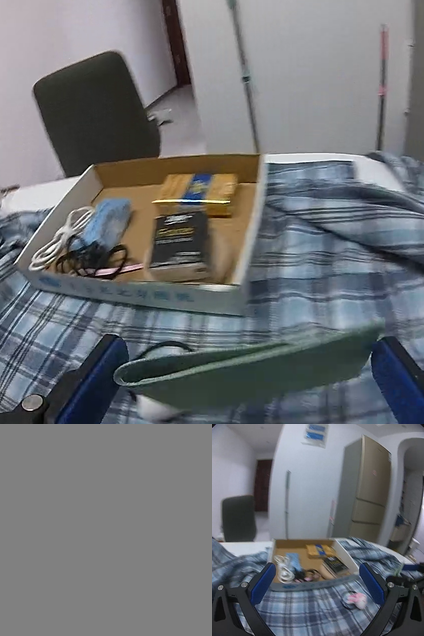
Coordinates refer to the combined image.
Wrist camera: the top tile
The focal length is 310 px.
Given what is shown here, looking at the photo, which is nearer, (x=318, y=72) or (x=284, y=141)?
(x=318, y=72)

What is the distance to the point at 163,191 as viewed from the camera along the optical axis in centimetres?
35.2

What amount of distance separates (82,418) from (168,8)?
4.302 m

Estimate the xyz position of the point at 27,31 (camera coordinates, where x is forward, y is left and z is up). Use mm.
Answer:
(1630, 1335, 1319)

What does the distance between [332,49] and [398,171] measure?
98.9cm

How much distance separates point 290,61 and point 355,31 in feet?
1.021

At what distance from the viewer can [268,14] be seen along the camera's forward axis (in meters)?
1.059

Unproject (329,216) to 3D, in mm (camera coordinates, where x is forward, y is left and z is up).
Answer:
(282, -112, -3)

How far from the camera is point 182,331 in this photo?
0.756 feet

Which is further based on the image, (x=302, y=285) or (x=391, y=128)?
(x=391, y=128)

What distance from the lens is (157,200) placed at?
0.343 m

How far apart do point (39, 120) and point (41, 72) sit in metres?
0.368

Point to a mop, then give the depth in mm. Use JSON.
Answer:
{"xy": [241, 51], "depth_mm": 1185}

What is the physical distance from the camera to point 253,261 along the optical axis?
0.274 meters

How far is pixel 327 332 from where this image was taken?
0.653ft

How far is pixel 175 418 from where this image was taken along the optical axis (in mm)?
171

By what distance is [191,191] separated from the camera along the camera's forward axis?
0.342m
